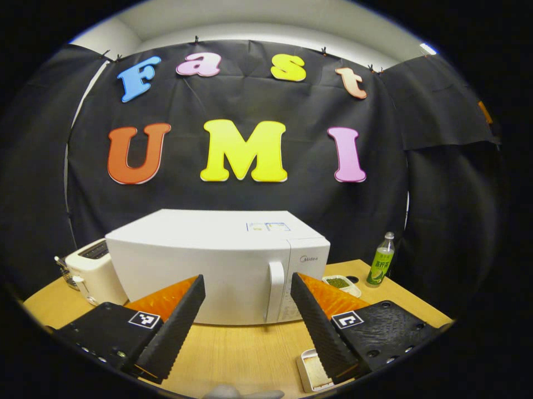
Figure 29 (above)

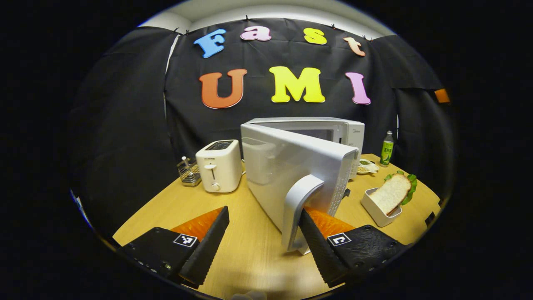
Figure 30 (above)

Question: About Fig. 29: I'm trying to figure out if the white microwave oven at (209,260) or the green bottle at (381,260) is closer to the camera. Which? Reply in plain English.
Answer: Going with the white microwave oven.

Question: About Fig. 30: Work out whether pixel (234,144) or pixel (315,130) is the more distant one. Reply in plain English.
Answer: Pixel (234,144) is the more distant one.

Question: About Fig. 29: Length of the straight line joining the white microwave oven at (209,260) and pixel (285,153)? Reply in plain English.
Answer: It's about 57.5 cm.

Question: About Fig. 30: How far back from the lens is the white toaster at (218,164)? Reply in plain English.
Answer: It's 36.6 cm away.

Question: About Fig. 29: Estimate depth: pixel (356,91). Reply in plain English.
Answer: Close to 69.5 cm.

